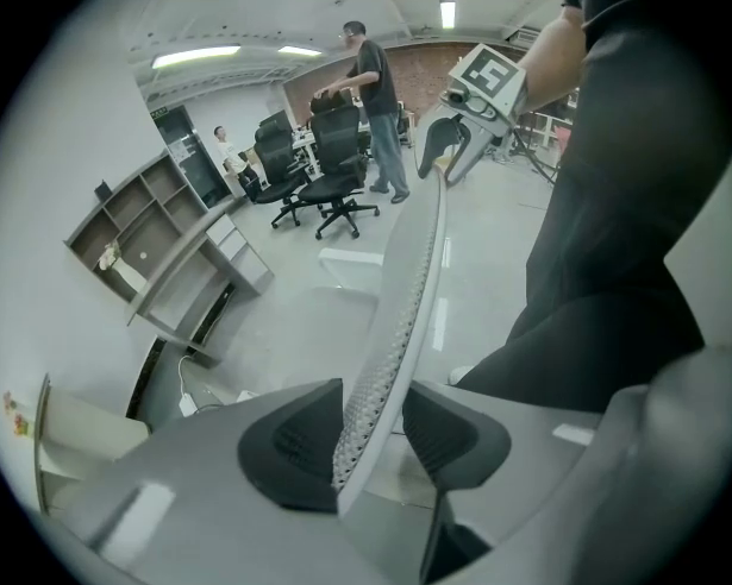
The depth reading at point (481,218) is one hundred forty-five centimetres.
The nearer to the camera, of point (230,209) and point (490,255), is point (490,255).
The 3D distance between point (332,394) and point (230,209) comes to four hundred seventy-three centimetres.
